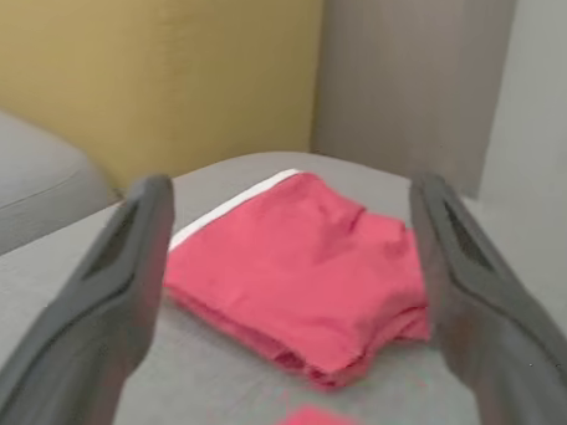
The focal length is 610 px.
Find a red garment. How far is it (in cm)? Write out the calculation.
Location: (294, 269)
Edge pixels: (200, 219), (426, 338)
Size in pixels = √((426 − 200)² + (338 − 219)²) = 255 px
Physical size ≈ 15.0 cm
Depth = focal length × physical size ÷ size in pixels = 610 × 15.0 ÷ 255 = 35.9 cm
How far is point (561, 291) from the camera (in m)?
0.40
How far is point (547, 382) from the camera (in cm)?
6.5
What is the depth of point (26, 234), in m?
0.56
